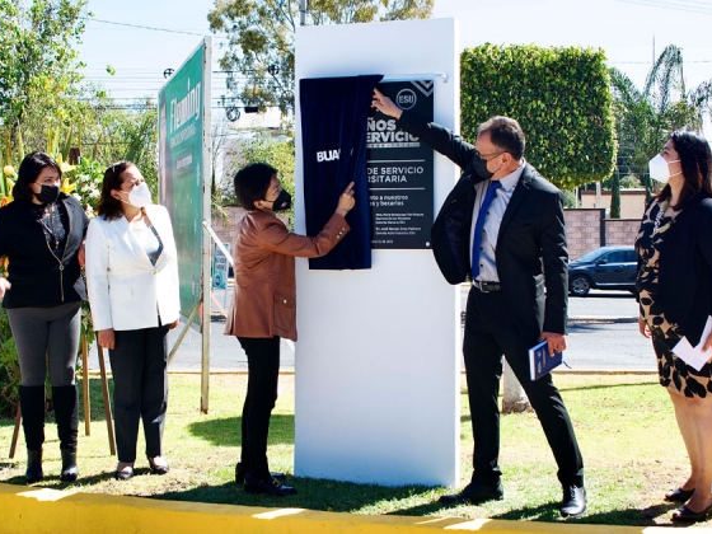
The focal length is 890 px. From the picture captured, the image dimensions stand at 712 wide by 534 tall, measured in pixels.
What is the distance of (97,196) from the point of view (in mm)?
6915

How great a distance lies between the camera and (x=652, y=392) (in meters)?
9.00

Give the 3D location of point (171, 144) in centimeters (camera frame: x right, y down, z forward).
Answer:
(-189, -125, 912)

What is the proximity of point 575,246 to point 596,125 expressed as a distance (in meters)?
26.2

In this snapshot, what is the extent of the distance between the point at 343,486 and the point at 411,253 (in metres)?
1.42

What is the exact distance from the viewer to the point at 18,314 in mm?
5400

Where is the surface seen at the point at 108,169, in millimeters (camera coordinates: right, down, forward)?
(-1508, -593, 5453)

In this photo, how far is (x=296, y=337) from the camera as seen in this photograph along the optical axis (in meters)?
5.21

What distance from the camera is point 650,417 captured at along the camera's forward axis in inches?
300

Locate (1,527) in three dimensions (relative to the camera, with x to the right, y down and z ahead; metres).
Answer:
(-1.94, 1.42, 4.90)

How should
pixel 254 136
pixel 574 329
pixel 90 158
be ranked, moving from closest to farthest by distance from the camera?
pixel 90 158
pixel 574 329
pixel 254 136

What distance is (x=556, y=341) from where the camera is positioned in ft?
14.5

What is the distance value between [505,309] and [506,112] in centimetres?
531

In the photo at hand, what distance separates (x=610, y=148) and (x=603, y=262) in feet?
58.9

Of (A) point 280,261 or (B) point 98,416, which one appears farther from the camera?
(B) point 98,416

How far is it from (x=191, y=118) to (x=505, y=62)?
3605 millimetres

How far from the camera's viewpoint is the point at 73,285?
544cm

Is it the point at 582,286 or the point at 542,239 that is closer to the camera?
the point at 542,239

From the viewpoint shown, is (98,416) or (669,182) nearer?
(669,182)

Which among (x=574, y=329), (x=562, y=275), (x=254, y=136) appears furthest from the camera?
(x=254, y=136)

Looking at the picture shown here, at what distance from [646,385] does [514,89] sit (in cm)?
347

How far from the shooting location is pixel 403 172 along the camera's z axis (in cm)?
517

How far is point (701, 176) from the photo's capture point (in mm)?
4432
